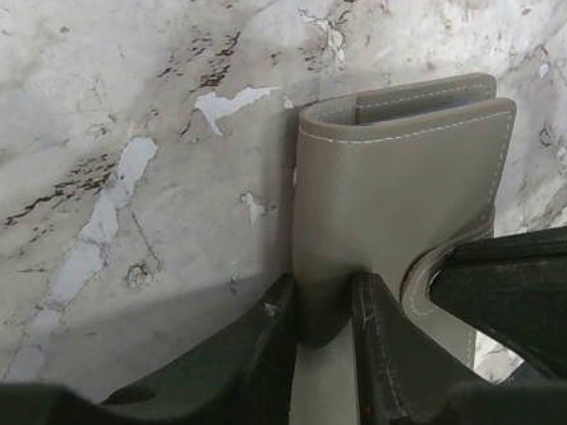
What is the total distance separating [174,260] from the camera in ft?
0.42

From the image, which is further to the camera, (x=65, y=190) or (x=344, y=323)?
(x=344, y=323)

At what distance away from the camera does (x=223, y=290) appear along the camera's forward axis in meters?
0.14

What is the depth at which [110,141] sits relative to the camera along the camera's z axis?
4.36 inches

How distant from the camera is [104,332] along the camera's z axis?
123 mm

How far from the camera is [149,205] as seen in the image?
0.394 feet

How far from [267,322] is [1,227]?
0.05m

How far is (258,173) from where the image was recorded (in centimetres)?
13.4

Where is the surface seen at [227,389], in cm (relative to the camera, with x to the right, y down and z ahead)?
(-0.7, 2.3, 7.6)

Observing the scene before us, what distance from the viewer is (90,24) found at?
10.2 centimetres

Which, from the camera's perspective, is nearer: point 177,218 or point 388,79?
point 177,218

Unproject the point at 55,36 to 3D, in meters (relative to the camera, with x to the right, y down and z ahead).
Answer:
(-0.037, -0.029, 0.099)

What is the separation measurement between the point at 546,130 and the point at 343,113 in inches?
4.41

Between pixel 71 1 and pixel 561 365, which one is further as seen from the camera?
pixel 561 365

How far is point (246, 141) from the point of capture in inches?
5.07

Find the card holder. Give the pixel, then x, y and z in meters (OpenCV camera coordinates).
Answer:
(403, 181), at (0.030, -0.008, 0.139)

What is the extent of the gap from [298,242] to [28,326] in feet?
0.20

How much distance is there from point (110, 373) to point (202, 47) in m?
0.07
